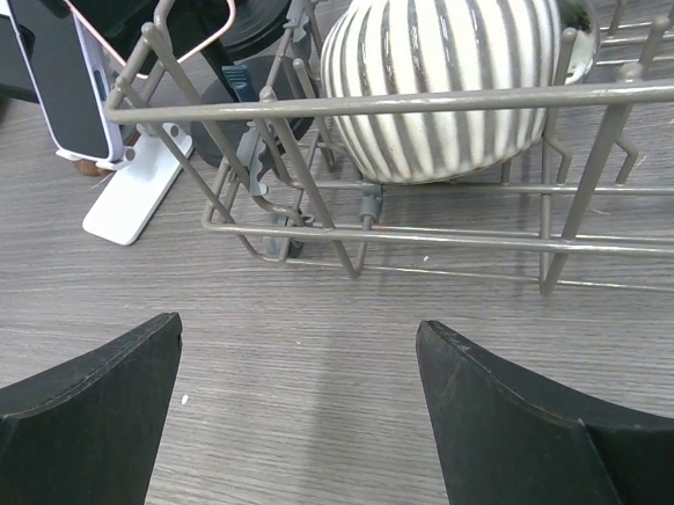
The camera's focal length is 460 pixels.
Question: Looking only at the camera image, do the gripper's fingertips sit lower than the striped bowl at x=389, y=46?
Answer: Yes.

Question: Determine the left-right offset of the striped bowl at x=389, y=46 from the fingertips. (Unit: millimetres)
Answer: Right: 34 millimetres.

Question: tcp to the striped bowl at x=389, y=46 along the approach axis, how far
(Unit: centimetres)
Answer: About 9.1 centimetres.

